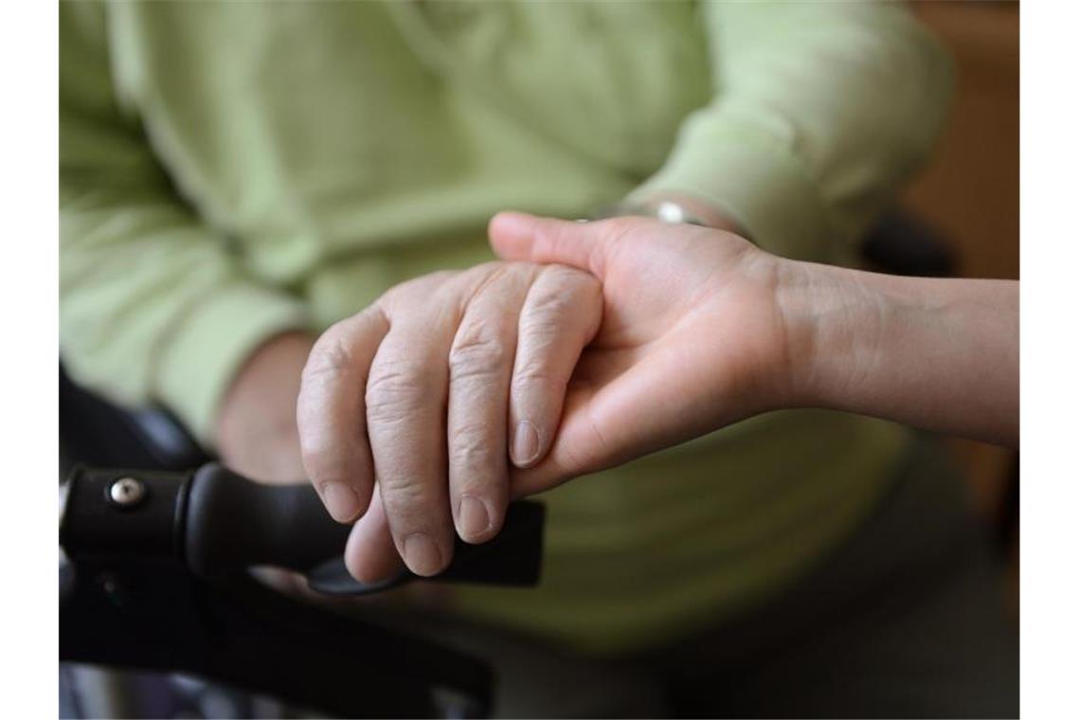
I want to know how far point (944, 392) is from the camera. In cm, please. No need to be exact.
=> Depth: 61 centimetres.
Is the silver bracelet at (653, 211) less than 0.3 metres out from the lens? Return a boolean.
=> False
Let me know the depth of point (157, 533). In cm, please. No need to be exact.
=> It's roughly 69 centimetres from the lens.
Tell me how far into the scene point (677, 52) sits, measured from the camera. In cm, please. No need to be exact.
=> 77 centimetres.
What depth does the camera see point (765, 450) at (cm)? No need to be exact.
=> Looks like 86 centimetres.
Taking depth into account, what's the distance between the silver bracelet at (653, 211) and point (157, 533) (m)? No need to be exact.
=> The distance is about 0.25 metres.
